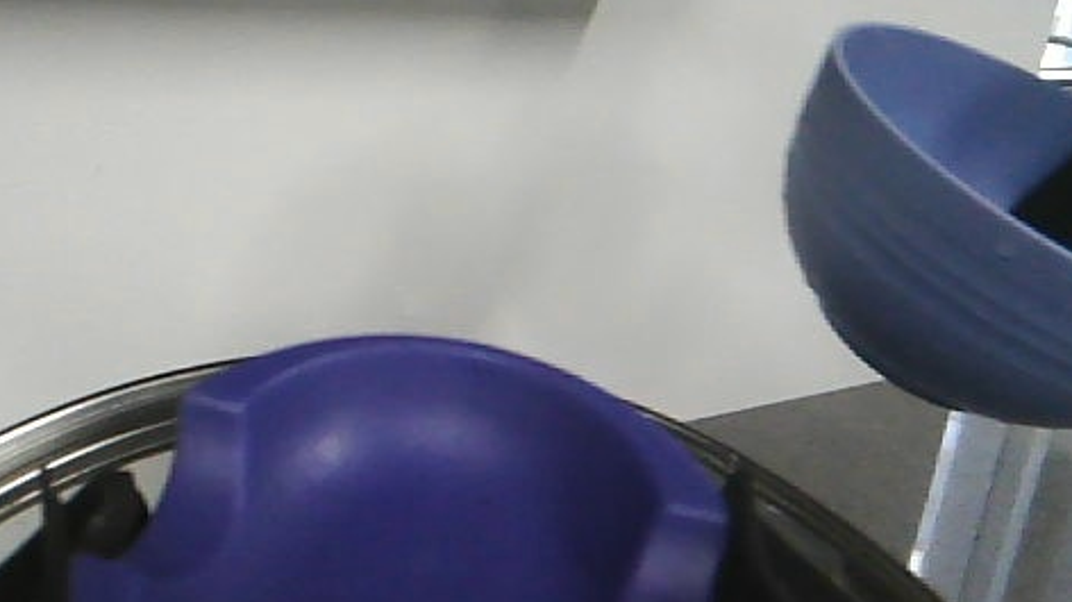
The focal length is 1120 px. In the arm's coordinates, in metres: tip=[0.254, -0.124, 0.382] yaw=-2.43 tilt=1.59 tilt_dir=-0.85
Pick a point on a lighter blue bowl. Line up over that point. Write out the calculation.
Lighter blue bowl: pixel (966, 303)
Where the gripper would land: (410, 559)
Offset right in the image ≈ 0.129 m
Offset up in the image ≈ 0.139 m
Image right, in the arm's axes = (cos(yaw), sin(yaw)) = (cos(-2.43), sin(-2.43)) = (-0.757, -0.653)
Image up, in the arm's axes = (-sin(yaw), cos(yaw)) = (0.653, -0.757)
Move = offset right × image right + offset up × image up = 0.129 × (-0.757, -0.653) + 0.139 × (0.653, -0.757) = (-0.007, -0.189) m
Target = tip + move = (0.254, -0.124) + (-0.007, -0.189) = (0.247, -0.313) m
Length of the move = √((-0.007)² + (-0.189)²) = 0.189 m
Lined up to begin with (within 0.02 m)? 0.189 ≥ 0.02, so no
